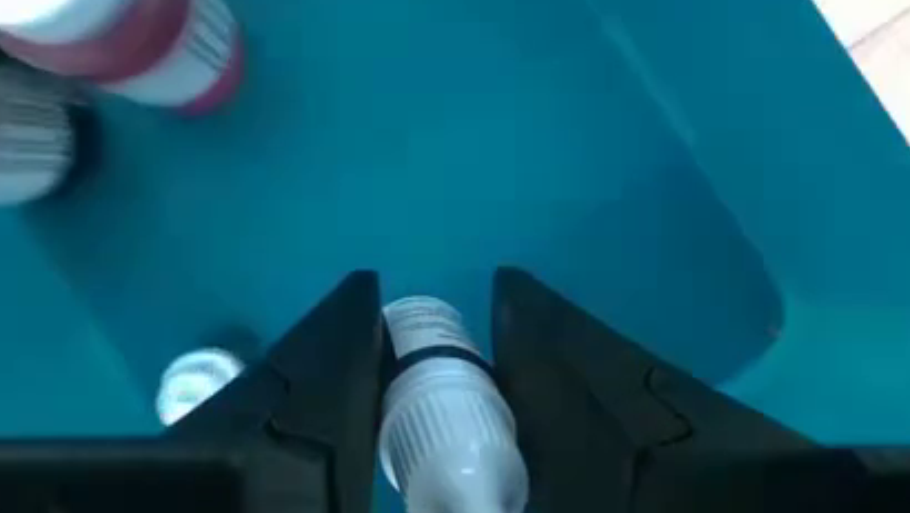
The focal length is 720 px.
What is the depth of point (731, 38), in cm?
16.1
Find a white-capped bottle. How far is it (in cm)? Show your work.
Location: (449, 451)
Opposite edges: (380, 448), (512, 416)
Apparent span = sqrt((512 - 380)**2 + (448 - 416)**2) = 136 px
Physical span ~ 1.6 cm
Depth = focal length * physical span / apparent span = 720 * 1.6 / 136 = 8.5 cm
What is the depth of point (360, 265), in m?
0.203
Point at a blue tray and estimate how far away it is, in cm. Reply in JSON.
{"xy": [558, 96], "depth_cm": 20.3}
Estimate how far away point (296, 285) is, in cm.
20.3
